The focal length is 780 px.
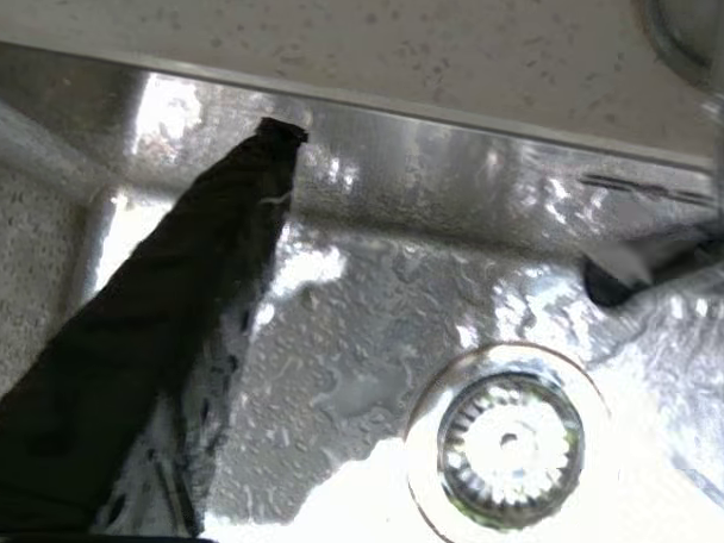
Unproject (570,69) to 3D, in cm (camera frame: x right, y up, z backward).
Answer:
(5.8, 5.6, -21.0)

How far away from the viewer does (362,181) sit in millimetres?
320

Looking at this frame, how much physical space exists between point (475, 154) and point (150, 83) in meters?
0.099

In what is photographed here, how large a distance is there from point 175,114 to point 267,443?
202mm

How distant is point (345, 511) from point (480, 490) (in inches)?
2.74

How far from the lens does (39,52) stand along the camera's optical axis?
0.749 feet

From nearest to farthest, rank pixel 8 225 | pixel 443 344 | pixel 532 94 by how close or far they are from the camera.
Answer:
pixel 532 94
pixel 8 225
pixel 443 344

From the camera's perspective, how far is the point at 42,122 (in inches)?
12.45

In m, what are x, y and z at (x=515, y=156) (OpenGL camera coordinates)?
(0.047, 0.035, -0.236)

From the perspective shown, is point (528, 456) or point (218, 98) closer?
point (218, 98)

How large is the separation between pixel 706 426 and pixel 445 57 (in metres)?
0.286

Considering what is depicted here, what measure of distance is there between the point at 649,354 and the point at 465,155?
8.52 inches

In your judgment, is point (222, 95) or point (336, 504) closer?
point (222, 95)

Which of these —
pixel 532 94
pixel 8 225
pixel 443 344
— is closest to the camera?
pixel 532 94

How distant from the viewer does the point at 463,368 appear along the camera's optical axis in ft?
1.348

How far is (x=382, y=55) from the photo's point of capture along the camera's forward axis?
0.702ft

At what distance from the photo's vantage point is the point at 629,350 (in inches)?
15.97

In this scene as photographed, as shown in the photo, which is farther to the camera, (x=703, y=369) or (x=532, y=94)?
(x=703, y=369)

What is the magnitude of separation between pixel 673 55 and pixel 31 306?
30.9 centimetres

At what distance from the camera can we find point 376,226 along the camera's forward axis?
1.333 ft

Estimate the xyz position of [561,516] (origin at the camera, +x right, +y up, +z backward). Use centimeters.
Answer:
(10.5, -12.8, -40.7)

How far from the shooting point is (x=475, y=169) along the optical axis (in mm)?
264

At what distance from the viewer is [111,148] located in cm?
34.6
